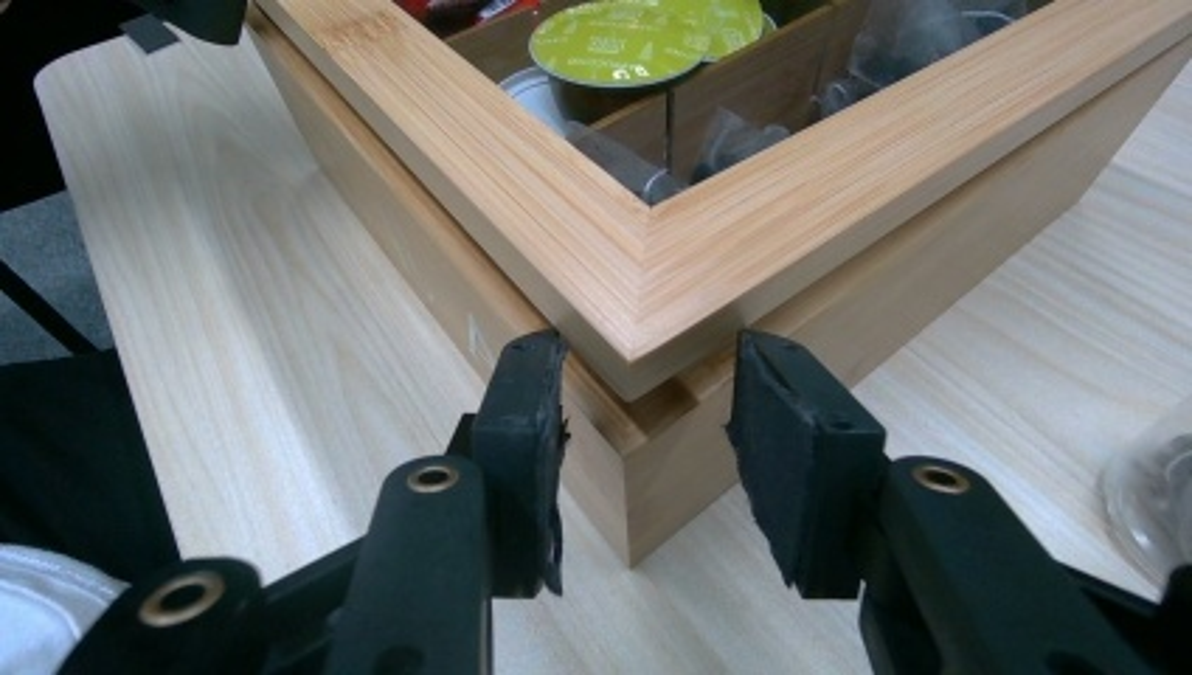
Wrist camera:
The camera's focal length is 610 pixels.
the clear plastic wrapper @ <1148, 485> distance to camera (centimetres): 17.2
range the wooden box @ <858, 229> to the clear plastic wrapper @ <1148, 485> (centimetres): 13.4
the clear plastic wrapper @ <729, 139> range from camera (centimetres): 19.6
